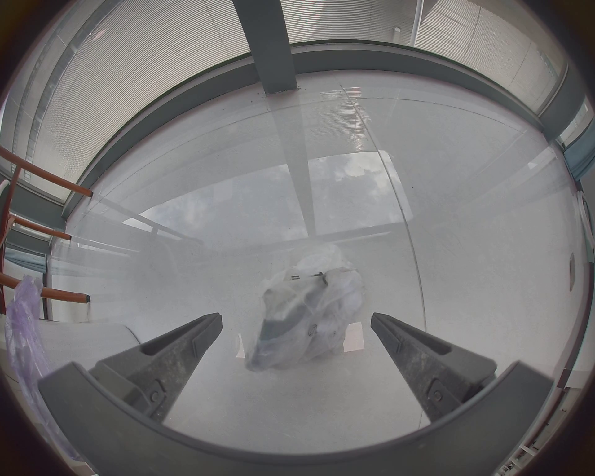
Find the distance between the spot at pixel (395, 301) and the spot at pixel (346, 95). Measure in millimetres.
A straight line from the spot at pixel (395, 301) to the spot at pixel (346, 95) would be 335 millimetres long.
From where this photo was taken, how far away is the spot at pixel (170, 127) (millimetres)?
From the viewpoint of this photo, the spot at pixel (170, 127) is 285 millimetres away.
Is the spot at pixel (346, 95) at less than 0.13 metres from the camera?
no
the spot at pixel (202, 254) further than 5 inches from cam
yes
